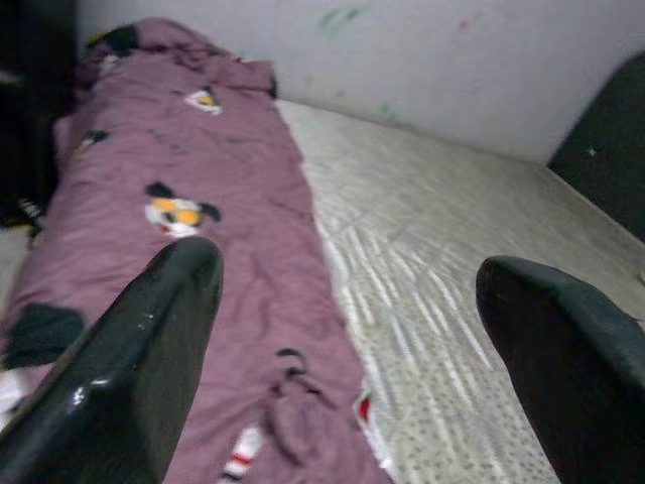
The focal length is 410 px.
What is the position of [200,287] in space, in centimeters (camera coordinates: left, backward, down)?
(2.7, -8.6, 1.0)

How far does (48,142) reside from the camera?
3.275 feet

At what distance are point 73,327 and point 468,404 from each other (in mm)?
524

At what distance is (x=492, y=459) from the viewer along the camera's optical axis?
1.726 ft

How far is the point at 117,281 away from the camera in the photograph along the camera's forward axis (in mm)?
528

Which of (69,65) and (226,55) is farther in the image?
(226,55)

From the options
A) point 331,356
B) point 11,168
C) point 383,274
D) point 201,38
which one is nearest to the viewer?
point 331,356

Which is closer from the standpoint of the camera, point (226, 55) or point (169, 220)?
point (169, 220)

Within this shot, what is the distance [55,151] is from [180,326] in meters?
1.165

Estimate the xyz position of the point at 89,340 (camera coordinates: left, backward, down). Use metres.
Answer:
(0.035, -0.061, 0.015)

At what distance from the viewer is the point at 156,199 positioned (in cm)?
69.0

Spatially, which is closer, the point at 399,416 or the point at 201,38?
the point at 399,416

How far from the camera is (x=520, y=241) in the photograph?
3.568 ft

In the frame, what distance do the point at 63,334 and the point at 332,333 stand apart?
1.039ft

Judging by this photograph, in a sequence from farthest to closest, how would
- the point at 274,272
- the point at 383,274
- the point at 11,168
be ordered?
the point at 11,168 → the point at 383,274 → the point at 274,272

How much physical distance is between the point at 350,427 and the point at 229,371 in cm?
15.1

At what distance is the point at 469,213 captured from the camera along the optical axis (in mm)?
1126

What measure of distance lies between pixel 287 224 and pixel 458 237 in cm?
45.0

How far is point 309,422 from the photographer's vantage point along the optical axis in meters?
0.422

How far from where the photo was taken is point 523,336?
0.081m

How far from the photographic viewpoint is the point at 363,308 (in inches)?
26.56

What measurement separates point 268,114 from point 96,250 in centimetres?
65.8

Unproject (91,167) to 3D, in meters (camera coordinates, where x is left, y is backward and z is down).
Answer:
(0.409, -0.707, -0.125)
